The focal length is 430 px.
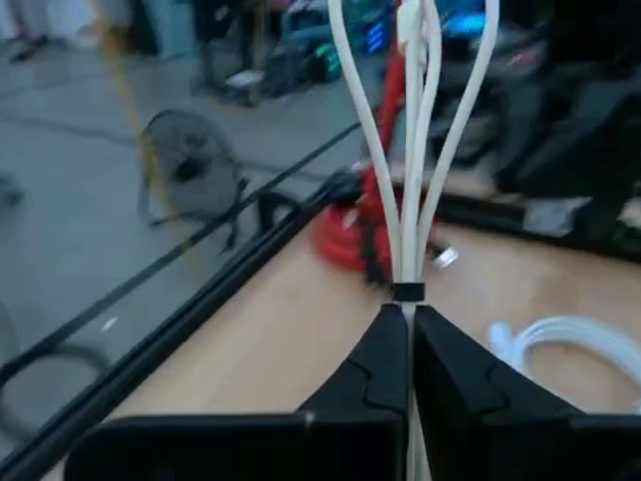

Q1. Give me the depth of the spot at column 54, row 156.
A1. about 3.21 m

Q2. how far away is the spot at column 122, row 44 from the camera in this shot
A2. about 5.57 m

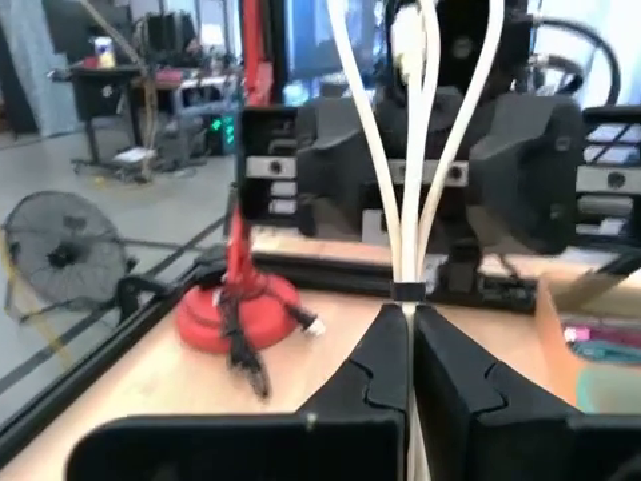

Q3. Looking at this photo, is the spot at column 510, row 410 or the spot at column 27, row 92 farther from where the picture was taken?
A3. the spot at column 27, row 92

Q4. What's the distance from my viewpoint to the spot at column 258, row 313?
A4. about 0.51 m

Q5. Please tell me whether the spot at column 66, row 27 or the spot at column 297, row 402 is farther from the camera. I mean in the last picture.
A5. the spot at column 66, row 27

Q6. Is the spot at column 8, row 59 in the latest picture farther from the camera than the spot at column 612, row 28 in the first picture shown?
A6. yes

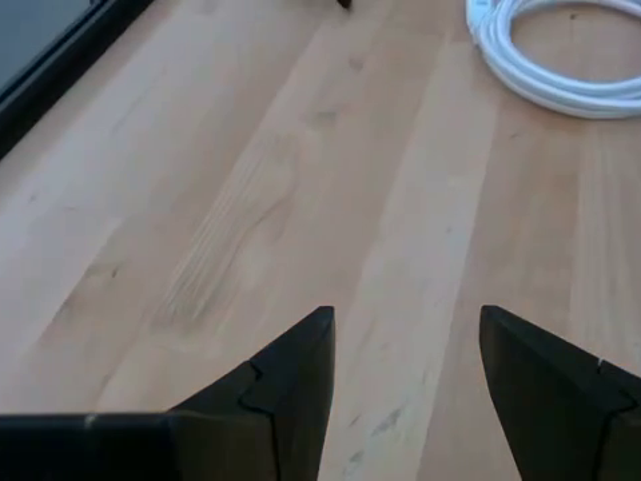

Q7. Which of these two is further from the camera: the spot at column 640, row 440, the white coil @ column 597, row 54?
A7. the white coil @ column 597, row 54

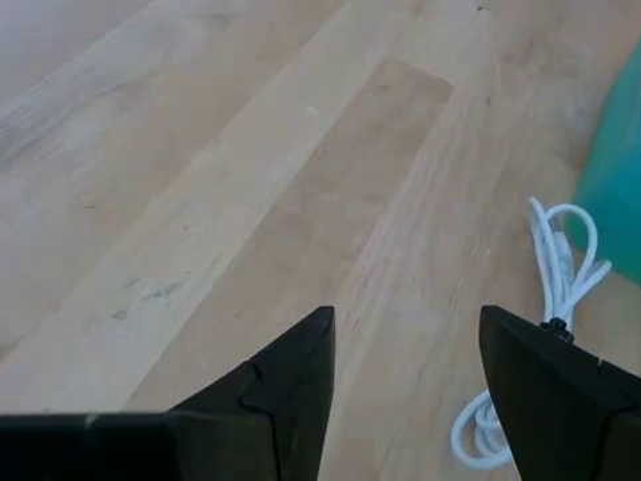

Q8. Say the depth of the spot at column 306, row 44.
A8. about 0.27 m

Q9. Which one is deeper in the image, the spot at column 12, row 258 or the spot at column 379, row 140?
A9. the spot at column 379, row 140

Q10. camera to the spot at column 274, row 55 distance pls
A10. about 0.26 m

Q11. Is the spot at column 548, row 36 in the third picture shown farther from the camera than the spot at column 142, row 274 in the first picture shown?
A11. no

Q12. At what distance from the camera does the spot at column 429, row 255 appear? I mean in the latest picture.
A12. about 0.20 m

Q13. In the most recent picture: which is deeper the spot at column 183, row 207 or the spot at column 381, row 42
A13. the spot at column 381, row 42

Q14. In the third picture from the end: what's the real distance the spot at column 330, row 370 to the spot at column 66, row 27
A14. about 4.79 m

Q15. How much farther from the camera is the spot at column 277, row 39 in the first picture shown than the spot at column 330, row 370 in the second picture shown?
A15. 4.16 m

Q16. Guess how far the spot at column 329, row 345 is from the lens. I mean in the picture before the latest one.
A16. about 0.09 m

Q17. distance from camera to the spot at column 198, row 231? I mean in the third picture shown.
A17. about 0.24 m

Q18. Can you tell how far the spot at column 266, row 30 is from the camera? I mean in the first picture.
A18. about 4.53 m

